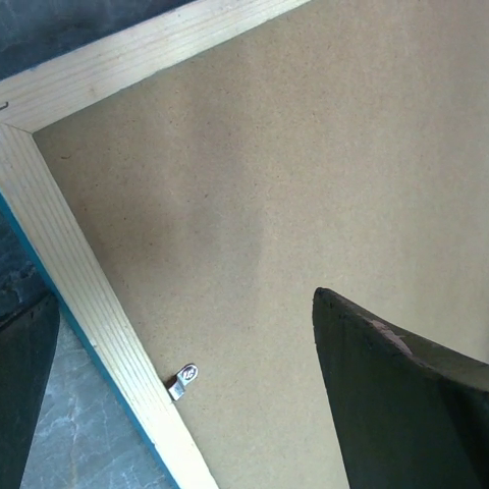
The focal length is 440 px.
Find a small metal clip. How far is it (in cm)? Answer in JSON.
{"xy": [186, 374], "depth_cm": 18.7}
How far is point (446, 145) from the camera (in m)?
0.27
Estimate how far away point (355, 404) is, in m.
0.11
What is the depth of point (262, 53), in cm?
17.1
